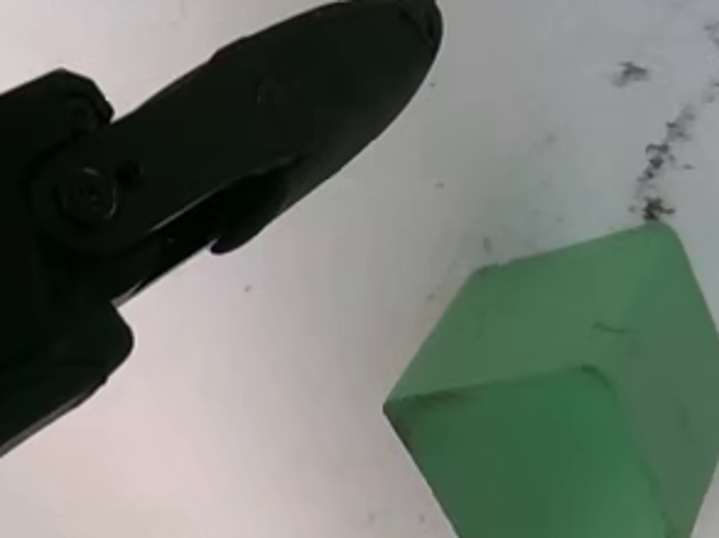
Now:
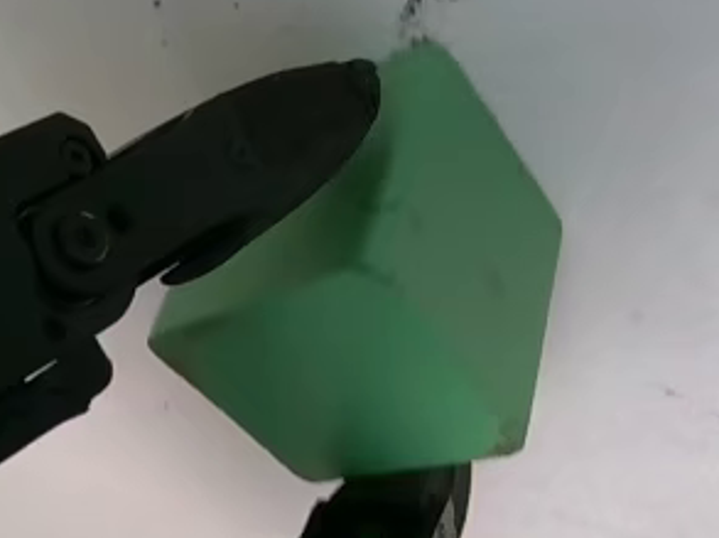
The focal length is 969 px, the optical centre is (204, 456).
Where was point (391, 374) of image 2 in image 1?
[595, 449]
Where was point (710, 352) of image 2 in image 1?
out of view
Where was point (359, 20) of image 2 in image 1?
[604, 181]
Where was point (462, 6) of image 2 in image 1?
[694, 174]
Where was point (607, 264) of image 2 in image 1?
out of view
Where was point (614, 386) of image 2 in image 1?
out of view
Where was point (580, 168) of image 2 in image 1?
out of view
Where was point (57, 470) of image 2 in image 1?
out of view
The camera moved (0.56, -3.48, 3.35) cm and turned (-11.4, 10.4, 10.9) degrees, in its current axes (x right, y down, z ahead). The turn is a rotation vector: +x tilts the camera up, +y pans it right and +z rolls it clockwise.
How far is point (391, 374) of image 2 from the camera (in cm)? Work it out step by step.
In image 1: (595, 449)
Lens distortion: small
With the camera's turn undone = (595, 449) rotated by (11.4, -10.4, -10.9) degrees = (385, 203)
Parallax in y = 203 - 374 = -171 px
Pixels from centre = 203 - 456 = -253 px
Depth = (focal length * move down - pixels from centre * move ahead) / parallax = (969 * (-3.48) - (-253) * 3.35) / (-171) = (-3372.12 - (-847.55)) / (-171) = -2524.57 / (-171) = 14.8 cm
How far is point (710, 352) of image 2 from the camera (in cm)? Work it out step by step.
In image 1: out of view, so can't triangulate
Estimated depth: about 19.3 cm
